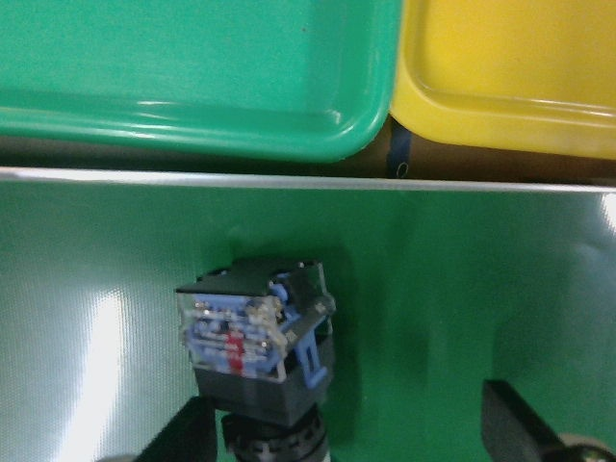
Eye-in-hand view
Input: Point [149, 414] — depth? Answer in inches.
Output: 6.1 inches
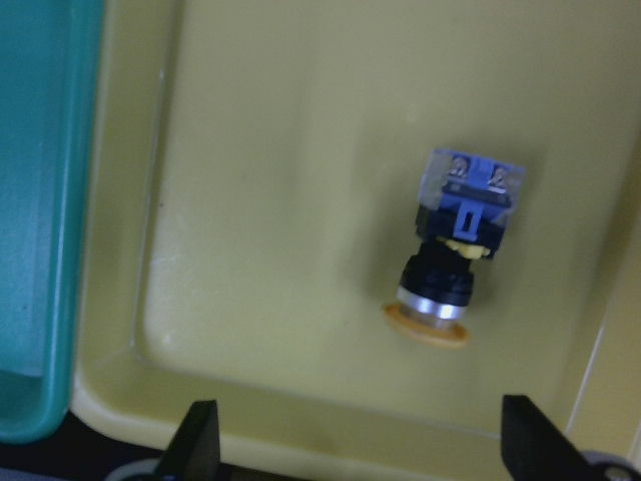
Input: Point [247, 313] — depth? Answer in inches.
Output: 8.7 inches
